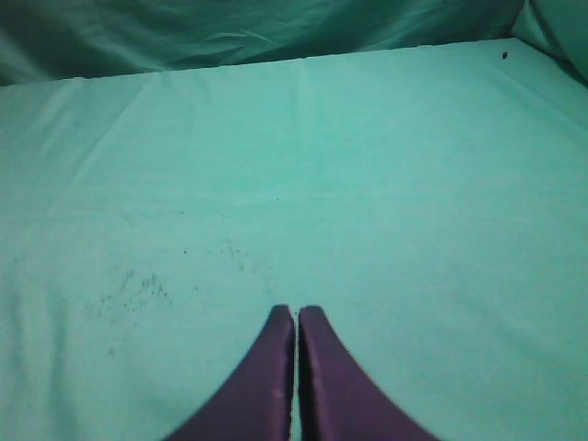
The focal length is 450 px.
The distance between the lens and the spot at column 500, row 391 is 229 millimeters.
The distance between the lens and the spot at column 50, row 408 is 256 millimeters.
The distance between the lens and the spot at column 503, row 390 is 229 millimeters.
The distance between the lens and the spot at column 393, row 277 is 297 millimeters.
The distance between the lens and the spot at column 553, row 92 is 456 millimeters.
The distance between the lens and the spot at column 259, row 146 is 456 millimeters.
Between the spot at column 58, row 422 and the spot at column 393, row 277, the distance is 212 millimeters.
